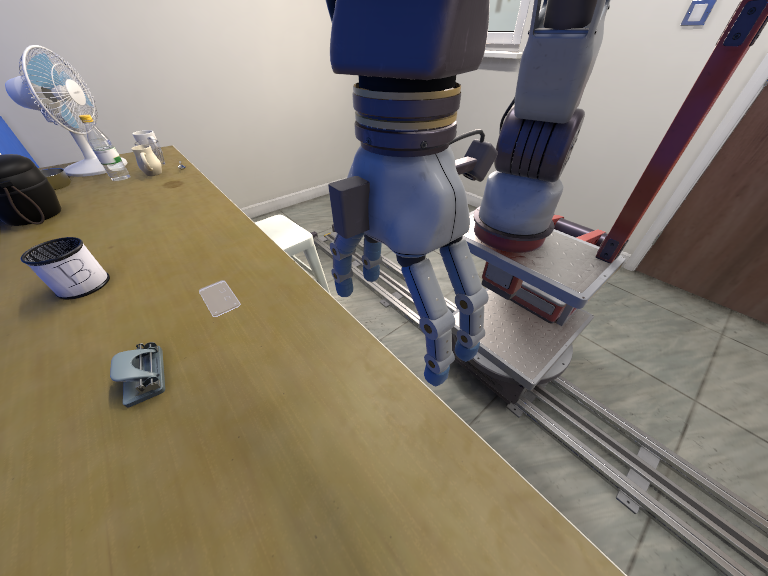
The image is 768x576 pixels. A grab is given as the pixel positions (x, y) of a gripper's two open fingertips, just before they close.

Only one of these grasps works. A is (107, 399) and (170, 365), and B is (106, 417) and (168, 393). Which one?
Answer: A

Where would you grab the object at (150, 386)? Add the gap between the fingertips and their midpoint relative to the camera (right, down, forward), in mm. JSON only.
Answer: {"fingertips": [[107, 395], [167, 364]], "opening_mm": 82, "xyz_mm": [-390, 145, 466]}

